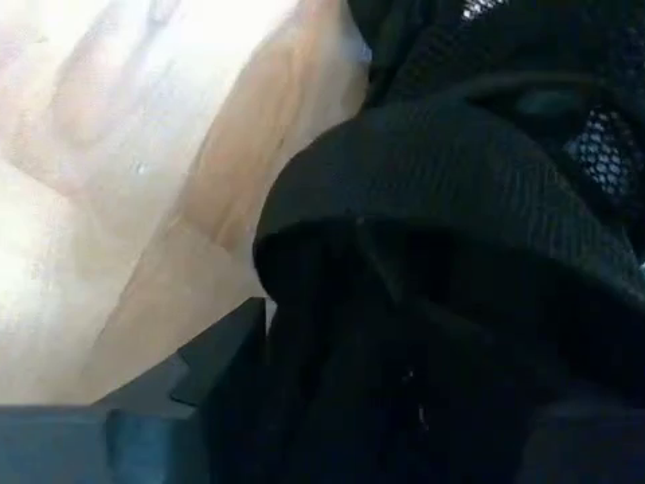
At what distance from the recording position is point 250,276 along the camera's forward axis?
14.7 centimetres

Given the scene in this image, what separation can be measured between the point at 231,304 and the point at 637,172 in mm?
122

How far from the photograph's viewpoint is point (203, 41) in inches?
5.51

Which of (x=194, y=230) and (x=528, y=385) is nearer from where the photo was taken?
(x=528, y=385)

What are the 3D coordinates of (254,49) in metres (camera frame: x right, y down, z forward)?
(-0.025, -0.070, 0.156)

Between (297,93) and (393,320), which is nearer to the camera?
(393,320)

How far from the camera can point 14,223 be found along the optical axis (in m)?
0.097

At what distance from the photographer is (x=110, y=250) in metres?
0.113

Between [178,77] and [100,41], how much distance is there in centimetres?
2.4

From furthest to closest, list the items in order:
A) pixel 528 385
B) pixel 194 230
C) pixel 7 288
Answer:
1. pixel 194 230
2. pixel 7 288
3. pixel 528 385

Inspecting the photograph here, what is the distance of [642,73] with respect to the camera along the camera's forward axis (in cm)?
11.6

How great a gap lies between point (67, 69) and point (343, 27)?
128 millimetres

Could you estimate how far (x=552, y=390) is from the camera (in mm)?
63

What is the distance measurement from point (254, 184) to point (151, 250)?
45 mm

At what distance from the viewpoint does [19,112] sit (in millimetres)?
99

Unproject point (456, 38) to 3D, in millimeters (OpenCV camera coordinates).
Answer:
(42, -65, 141)

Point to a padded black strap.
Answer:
[448, 230]

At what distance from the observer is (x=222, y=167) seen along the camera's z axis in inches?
5.61
